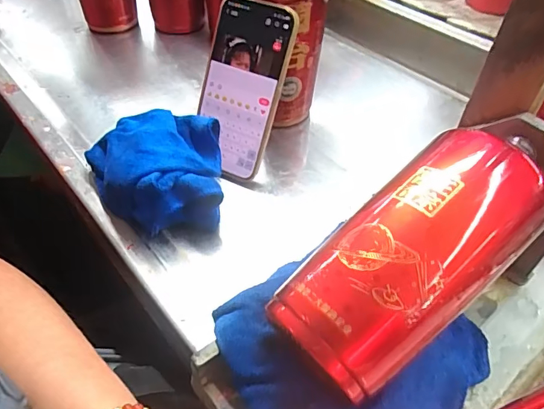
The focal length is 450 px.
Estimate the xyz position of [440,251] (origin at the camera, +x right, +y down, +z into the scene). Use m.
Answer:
(0.090, 0.025, 0.247)

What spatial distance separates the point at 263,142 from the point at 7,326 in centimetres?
25.7

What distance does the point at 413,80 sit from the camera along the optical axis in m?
0.577

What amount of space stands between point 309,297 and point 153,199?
0.177 metres

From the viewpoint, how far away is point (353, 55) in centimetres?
61.9

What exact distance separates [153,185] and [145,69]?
0.941ft

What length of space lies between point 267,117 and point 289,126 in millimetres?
93

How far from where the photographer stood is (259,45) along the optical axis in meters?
0.401

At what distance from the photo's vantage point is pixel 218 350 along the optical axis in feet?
0.941

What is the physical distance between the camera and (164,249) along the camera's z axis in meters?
0.379

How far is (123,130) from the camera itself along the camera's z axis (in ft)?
1.358

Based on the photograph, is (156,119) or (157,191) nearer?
(157,191)

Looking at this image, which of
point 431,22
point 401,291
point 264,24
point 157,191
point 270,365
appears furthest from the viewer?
point 431,22

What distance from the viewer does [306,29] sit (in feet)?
1.360

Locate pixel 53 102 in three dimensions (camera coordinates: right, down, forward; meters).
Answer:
(-0.264, -0.122, 0.523)

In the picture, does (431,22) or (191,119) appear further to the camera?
(431,22)

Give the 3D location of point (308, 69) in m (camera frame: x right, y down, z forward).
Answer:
(0.036, -0.136, 0.453)

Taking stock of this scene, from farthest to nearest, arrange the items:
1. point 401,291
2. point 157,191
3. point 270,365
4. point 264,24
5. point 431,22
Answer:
point 431,22 → point 264,24 → point 157,191 → point 270,365 → point 401,291

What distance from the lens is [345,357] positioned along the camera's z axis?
23.7 cm

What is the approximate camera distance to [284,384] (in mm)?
272

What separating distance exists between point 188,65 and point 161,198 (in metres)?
0.289

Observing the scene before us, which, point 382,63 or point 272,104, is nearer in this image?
point 272,104

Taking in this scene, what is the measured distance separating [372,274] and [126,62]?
1.595 ft
